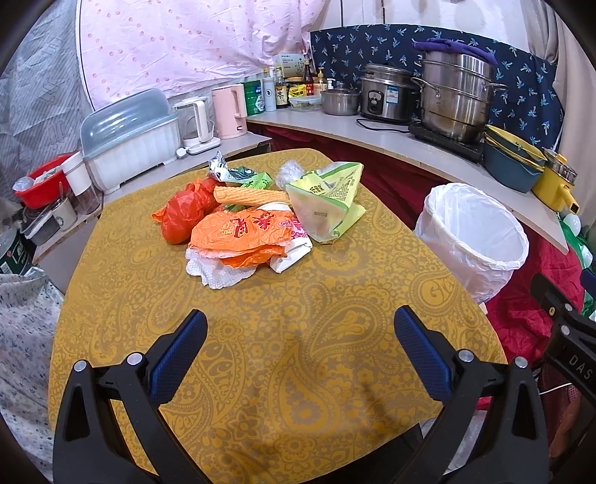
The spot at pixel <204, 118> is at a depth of 72.0 cm.
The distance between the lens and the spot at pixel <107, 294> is 27.7 cm.
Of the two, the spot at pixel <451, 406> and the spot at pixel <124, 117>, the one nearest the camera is the spot at pixel <451, 406>.
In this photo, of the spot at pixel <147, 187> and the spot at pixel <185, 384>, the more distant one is the spot at pixel <147, 187>.
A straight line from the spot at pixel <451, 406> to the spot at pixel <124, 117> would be 97.0 cm long.
